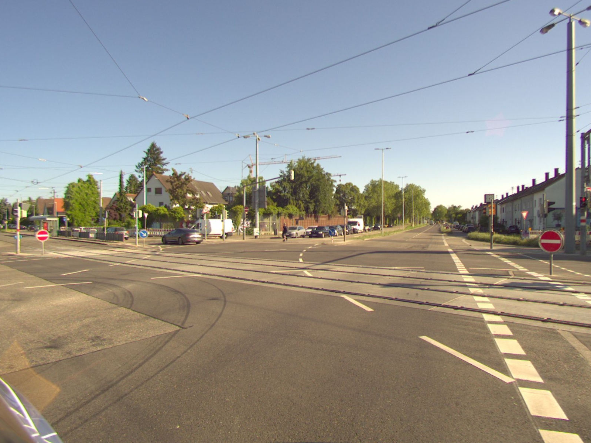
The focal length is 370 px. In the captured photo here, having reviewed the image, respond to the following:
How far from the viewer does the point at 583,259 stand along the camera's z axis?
15.3m

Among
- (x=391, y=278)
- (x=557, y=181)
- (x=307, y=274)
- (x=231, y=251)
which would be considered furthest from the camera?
(x=557, y=181)

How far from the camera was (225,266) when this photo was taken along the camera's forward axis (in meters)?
14.4

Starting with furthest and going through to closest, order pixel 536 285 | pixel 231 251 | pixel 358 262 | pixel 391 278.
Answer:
pixel 231 251, pixel 358 262, pixel 391 278, pixel 536 285

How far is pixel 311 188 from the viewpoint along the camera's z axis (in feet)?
238

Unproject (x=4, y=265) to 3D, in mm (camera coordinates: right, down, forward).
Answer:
(-13125, 1921, 17270)

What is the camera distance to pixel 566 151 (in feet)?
64.3

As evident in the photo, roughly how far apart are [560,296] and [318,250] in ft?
55.1

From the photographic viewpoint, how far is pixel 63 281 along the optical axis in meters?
11.2

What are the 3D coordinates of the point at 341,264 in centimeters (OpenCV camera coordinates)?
(179, 164, 1426)

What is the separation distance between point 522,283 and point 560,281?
158cm

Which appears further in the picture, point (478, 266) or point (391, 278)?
point (478, 266)

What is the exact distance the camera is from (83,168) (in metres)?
25.1

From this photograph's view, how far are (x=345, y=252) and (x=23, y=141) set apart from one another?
17307mm

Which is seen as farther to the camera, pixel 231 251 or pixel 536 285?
pixel 231 251

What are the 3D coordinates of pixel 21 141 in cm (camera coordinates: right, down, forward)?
(-1347, -383, 1873)

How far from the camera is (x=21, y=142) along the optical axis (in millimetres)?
18873

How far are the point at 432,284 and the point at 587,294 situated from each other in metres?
3.02

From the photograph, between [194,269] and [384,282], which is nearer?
[384,282]

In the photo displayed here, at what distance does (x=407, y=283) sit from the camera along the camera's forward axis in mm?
9133

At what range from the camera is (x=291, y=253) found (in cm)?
2078

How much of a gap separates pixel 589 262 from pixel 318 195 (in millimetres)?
59135

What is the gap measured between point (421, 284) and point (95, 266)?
1333cm
